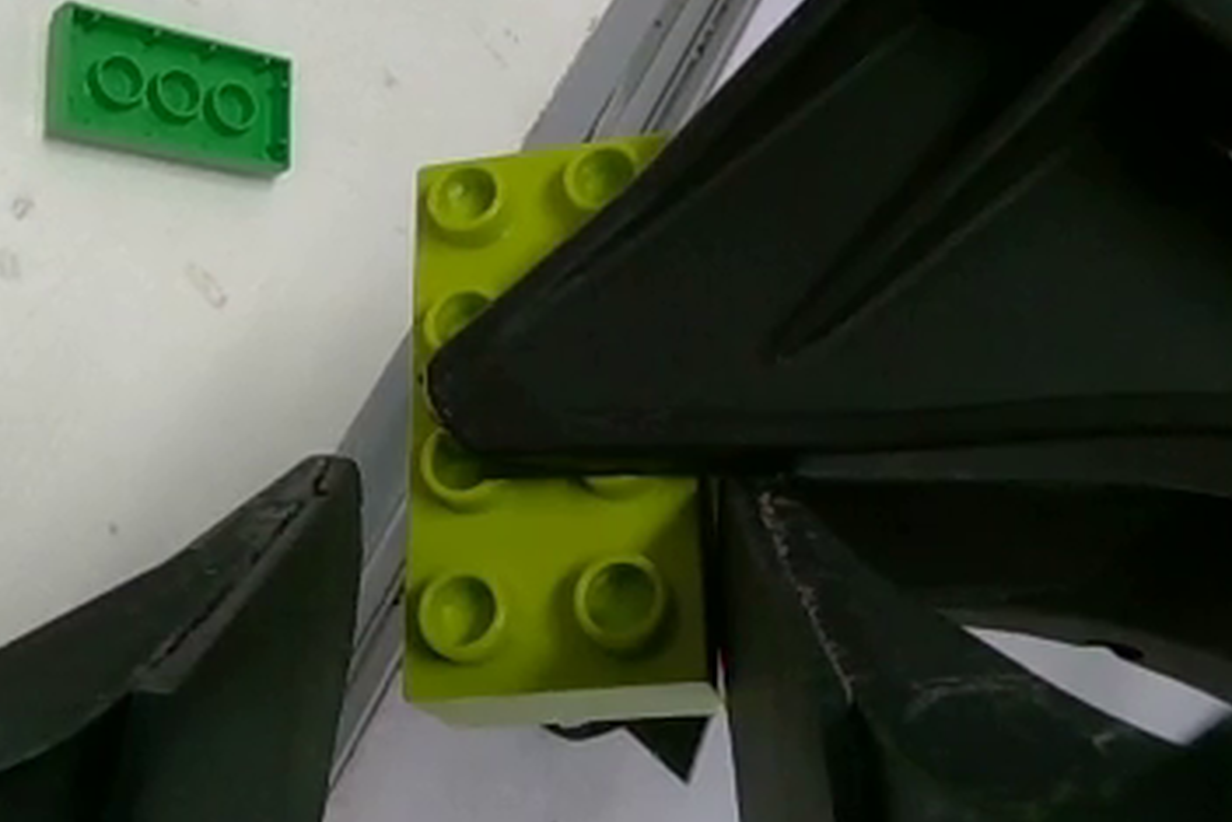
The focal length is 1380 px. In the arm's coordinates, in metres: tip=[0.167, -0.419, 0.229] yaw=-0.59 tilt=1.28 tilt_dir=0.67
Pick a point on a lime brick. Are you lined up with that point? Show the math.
Lime brick: at (551, 585)
Spot straight below the gripper: (533, 492)
Error right in the image: about -0.004 m
Error up in the image: about -0.011 m
Image right, in the arm's axes = (cos(yaw), sin(yaw)) = (cos(-0.59), sin(-0.59)) = (0.831, -0.556)
Image up, in the arm's axes = (-sin(yaw), cos(yaw)) = (0.556, 0.831)
Move = error right * image right + error up * image up = -0.004 * (0.831, -0.556) + (-0.011) * (0.556, 0.831) = (-0.009, -0.007) m
Goal = tip + move = (0.167, -0.419) + (-0.009, -0.007) = (0.158, -0.426) m
Distance to move = sqrt((-0.009)^2 + (-0.007)^2) = 0.011 m
Lined up (within 0.02 m)? 0.011 < 0.02, so yes
